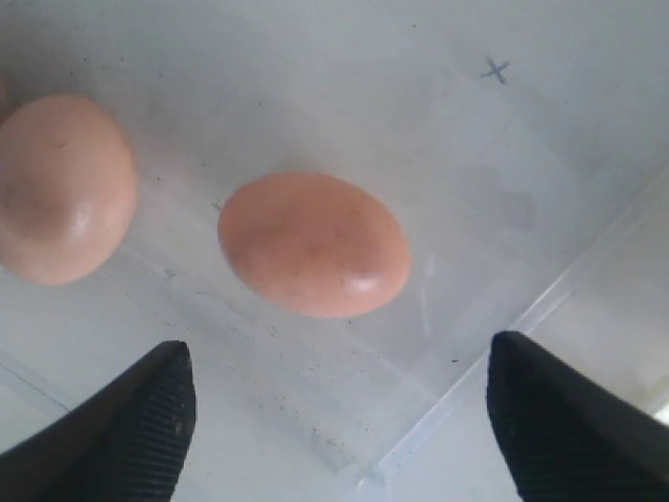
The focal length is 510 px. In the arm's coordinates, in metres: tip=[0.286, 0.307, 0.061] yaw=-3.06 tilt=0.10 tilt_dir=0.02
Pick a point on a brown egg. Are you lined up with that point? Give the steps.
Brown egg: at (68, 177)
Spot straight below the gripper: (349, 297)
Offset right in the picture ≈ -0.078 m
Offset up in the picture ≈ 0.036 m
Picture right, in the arm's axes = (cos(yaw), sin(yaw)) = (cos(-3.06), sin(-3.06)) = (-0.997, -0.082)
Picture up, in the arm's axes = (-sin(yaw), cos(yaw)) = (0.082, -0.997)
Move = offset right × picture right + offset up × picture up = -0.078 × (-0.997, -0.082) + 0.036 × (0.082, -0.997) = (0.081, -0.029) m
New position = tip + move = (0.286, 0.307) + (0.081, -0.029) = (0.367, 0.278) m
Length of the move = √(0.081² + (-0.029)²) = 0.086 m
Lined up (within 0.02 m)? 0.086 ≥ 0.02, so no
